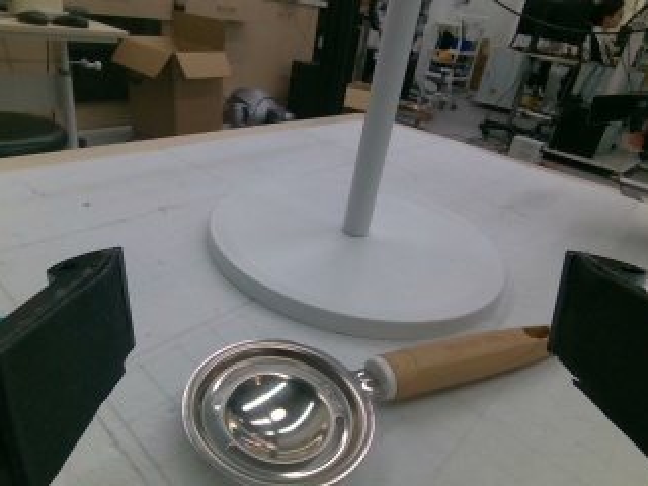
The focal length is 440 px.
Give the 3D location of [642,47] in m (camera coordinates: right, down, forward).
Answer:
(2.424, -1.492, 3.495)

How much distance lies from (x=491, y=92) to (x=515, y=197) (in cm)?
464.6

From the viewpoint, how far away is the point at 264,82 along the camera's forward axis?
3.27m

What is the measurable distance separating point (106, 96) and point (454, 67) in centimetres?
366.9

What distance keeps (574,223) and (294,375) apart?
14.21 inches

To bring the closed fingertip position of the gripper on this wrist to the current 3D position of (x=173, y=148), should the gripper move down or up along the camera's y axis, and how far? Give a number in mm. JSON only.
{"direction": "up", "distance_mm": 107}

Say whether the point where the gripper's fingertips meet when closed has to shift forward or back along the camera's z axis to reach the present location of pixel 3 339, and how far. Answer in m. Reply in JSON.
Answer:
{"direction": "back", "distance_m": 0.061}

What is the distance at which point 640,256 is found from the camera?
392 mm

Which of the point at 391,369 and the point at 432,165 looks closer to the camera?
the point at 391,369

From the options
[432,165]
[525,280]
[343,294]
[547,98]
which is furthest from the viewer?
[547,98]

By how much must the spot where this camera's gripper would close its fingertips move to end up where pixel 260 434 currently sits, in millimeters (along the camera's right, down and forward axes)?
(-26, 64, 49)

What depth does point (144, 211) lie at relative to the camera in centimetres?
32.0

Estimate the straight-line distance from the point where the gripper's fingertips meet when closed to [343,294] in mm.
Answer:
135

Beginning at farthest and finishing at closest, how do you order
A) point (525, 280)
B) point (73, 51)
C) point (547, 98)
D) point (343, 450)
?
point (547, 98) > point (73, 51) > point (525, 280) > point (343, 450)

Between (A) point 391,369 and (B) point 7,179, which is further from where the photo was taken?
(B) point 7,179

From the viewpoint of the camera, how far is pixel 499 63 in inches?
175.40

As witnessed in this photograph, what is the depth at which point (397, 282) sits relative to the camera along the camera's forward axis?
0.885 ft

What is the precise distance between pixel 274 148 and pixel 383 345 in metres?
0.34

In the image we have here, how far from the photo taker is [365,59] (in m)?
4.35

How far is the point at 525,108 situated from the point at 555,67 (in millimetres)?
432

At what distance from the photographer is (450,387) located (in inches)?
8.32

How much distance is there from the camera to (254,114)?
8.547ft

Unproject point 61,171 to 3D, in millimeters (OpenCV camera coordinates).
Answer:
(-226, -62, 362)

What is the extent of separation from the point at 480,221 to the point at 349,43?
1.71m

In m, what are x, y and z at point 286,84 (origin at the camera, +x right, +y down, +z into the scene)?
(-0.301, -1.252, 3.447)

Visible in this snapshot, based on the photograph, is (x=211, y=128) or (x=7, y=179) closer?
(x=7, y=179)

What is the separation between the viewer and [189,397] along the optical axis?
165mm
